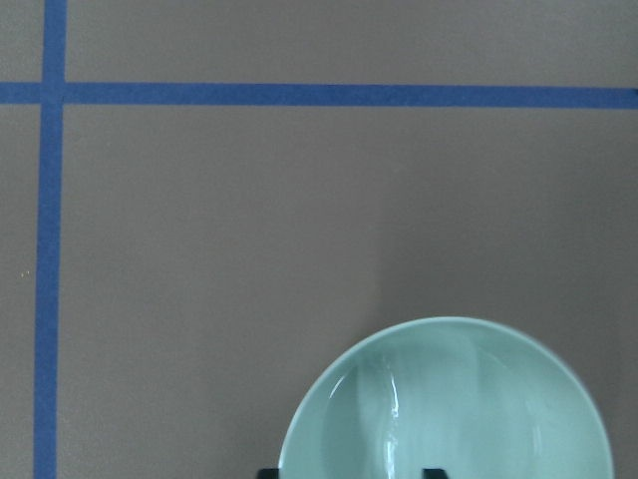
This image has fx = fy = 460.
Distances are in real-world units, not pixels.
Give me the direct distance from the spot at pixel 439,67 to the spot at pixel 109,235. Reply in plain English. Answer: roughly 16.7 centimetres
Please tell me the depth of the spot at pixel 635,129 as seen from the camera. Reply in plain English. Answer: It's roughly 21.5 centimetres from the lens.
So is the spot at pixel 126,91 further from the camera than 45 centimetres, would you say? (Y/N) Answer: N
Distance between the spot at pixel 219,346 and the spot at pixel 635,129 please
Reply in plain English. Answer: My estimate is 21.6 centimetres.
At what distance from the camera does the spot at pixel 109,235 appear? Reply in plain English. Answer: The depth is 20.5 centimetres.
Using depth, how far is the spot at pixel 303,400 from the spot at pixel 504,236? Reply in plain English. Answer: Best guess: 11.7 centimetres.
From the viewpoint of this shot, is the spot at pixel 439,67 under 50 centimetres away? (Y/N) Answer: Y
